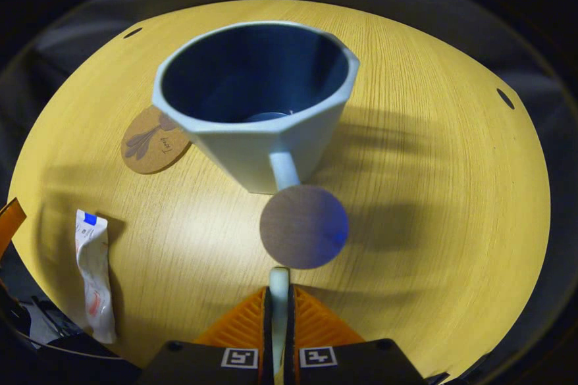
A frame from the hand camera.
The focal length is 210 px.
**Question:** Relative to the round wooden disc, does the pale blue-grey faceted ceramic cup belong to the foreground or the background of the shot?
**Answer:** the background

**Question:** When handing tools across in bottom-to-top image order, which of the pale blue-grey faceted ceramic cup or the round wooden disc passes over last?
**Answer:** the pale blue-grey faceted ceramic cup

